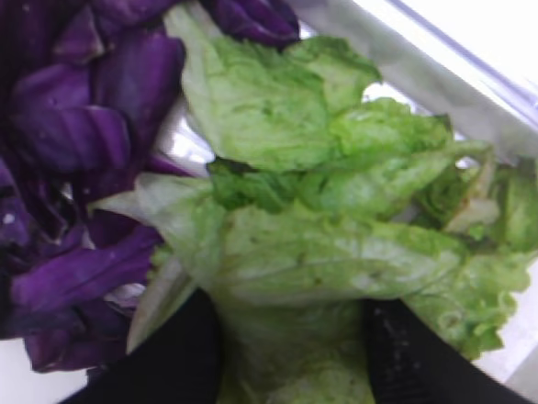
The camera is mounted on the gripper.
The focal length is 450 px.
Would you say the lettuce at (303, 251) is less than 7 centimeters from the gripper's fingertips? Yes
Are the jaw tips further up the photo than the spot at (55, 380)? Yes
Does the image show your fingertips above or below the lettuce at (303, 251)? Below
